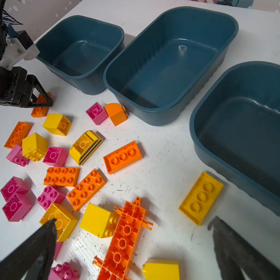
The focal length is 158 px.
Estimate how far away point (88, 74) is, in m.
0.310
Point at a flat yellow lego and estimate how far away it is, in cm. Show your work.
Pixel: (200, 197)
Edges: (188, 217), (214, 178)
Size in pixels = √((214 − 188)² + (217 − 178)²) = 47 px
True size ≈ 6.3 cm
Distance from the camera = focal length × true size / size in pixels = 158 × 6.3 / 47 = 21.2 cm
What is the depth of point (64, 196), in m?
0.276
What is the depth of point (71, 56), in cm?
46.4
